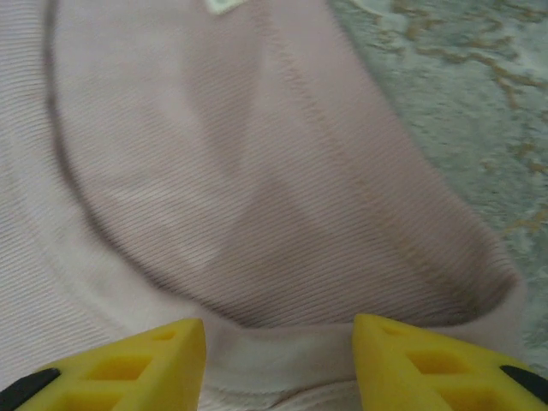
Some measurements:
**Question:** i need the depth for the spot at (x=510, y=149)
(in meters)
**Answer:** Maybe 0.101 m.

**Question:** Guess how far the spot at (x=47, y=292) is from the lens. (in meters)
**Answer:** It's about 0.122 m away.

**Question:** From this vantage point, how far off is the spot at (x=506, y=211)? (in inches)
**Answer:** Roughly 4.0 in.

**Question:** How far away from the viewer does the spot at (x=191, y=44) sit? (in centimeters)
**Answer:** Its depth is about 11.8 cm.

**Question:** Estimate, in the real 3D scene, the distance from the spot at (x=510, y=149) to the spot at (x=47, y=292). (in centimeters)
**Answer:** Somewhere around 16.5 cm.

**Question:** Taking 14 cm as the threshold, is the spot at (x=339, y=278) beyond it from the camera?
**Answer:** No.

